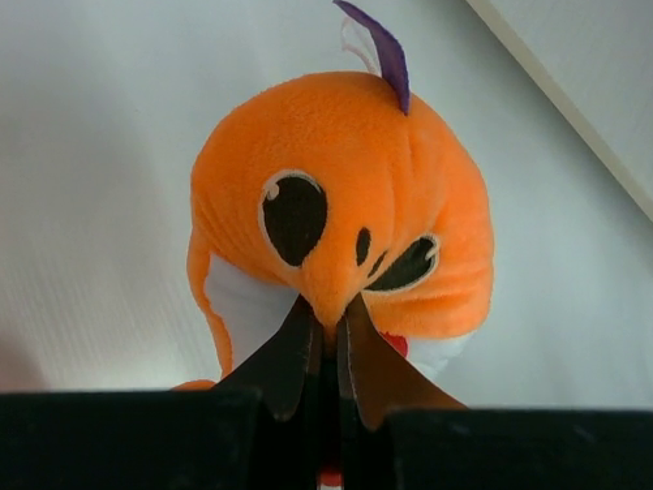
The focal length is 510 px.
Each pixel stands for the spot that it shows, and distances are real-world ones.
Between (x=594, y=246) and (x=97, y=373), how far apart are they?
18.48 inches

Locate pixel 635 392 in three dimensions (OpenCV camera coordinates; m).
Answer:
(0.343, 0.164, 0.561)

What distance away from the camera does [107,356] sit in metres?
0.318

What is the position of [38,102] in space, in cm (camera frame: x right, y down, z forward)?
(-16.8, -8.3, 29.4)

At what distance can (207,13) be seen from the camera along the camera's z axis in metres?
0.334

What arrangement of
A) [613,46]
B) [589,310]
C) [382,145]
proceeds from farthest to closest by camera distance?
1. [589,310]
2. [613,46]
3. [382,145]

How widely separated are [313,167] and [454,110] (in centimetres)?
33.9

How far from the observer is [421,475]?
3.1cm

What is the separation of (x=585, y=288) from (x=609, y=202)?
3.68 inches

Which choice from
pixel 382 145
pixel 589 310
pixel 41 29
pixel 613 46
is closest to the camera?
pixel 382 145

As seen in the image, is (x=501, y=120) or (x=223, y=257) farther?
(x=501, y=120)

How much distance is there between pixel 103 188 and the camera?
0.312m

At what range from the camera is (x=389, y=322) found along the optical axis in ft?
0.476

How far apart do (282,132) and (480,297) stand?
79 millimetres

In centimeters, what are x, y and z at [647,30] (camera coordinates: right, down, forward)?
(28.2, -18.8, 43.9)

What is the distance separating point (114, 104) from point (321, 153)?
0.779 feet

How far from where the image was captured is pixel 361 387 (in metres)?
0.078

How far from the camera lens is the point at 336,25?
37.5 centimetres

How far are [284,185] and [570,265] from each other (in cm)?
45.5

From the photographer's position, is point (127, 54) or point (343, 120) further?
point (127, 54)

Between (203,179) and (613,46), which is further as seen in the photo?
(613,46)

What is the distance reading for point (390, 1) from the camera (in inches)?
15.54

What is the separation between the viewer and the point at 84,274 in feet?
1.017
